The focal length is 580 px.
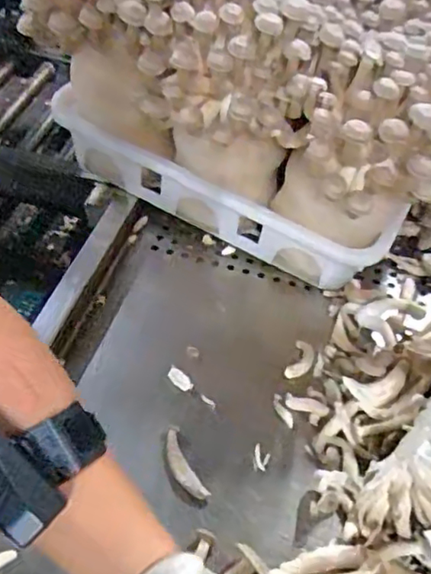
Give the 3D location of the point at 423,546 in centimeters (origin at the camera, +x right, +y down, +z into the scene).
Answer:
(16.7, 20.9, 45.1)

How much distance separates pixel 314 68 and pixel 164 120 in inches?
6.19

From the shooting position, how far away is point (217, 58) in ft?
1.76

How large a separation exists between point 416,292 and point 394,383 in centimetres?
20.2

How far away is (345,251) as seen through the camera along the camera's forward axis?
2.127 feet

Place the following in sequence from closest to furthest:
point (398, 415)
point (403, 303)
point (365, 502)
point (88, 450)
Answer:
1. point (88, 450)
2. point (365, 502)
3. point (398, 415)
4. point (403, 303)

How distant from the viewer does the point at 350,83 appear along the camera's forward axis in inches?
21.08

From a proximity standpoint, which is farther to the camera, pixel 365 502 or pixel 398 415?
pixel 398 415

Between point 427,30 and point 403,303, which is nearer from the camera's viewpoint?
point 427,30

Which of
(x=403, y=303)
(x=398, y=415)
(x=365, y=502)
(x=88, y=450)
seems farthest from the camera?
(x=403, y=303)

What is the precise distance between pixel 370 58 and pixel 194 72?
16.7cm

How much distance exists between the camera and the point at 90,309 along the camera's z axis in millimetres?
688

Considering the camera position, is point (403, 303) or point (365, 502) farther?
point (403, 303)

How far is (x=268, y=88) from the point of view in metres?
0.56

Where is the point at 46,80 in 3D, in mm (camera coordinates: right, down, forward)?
(-614, -751, 2190)

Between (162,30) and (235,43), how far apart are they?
81 mm

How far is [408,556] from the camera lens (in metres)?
0.47

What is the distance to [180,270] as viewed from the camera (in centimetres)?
75.4

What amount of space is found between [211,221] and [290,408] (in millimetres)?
274

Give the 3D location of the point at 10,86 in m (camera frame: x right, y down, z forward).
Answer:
(-0.755, -0.736, 2.213)

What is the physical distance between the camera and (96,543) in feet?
1.07

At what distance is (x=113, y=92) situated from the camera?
2.300ft

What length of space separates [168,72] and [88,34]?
0.10 meters
